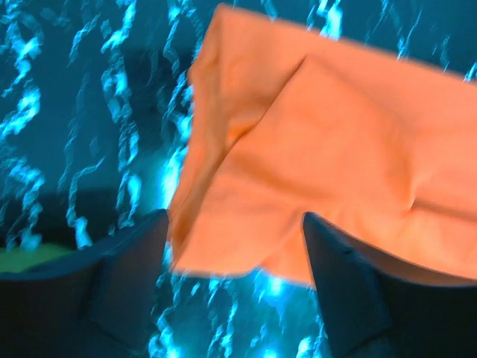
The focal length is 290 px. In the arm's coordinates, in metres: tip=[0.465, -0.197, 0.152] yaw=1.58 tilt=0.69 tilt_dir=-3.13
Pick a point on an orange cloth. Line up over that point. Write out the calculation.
Orange cloth: pixel (355, 136)
Spot straight below the gripper: (236, 179)
Offset right in the picture ≈ 0.107 m
Offset up in the picture ≈ 0.042 m
Picture right, in the arm's axes = (cos(yaw), sin(yaw)) = (cos(1.58), sin(1.58)) = (-0.009, 1.000)
Picture up, in the arm's axes = (-sin(yaw), cos(yaw)) = (-1.000, -0.009)
Move = offset right × picture right + offset up × picture up = 0.107 × (-0.009, 1.000) + 0.042 × (-1.000, -0.009) = (-0.043, 0.107) m
Goal = tip + move = (0.465, -0.197) + (-0.043, 0.107) = (0.422, -0.090) m
Distance to move = √((-0.043)² + 0.107²) = 0.115 m
Lined up already (within 0.02 m)? 0.115 ≥ 0.02, so no
